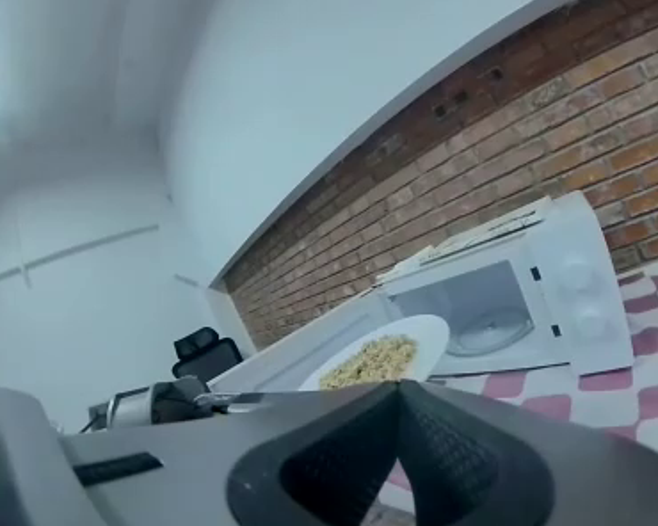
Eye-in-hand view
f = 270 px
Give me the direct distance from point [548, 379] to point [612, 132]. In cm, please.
58
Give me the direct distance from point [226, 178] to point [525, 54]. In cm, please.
148
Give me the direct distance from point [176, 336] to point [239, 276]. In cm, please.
82
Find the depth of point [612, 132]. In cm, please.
35
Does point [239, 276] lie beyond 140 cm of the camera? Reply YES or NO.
YES
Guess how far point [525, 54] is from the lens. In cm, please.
44
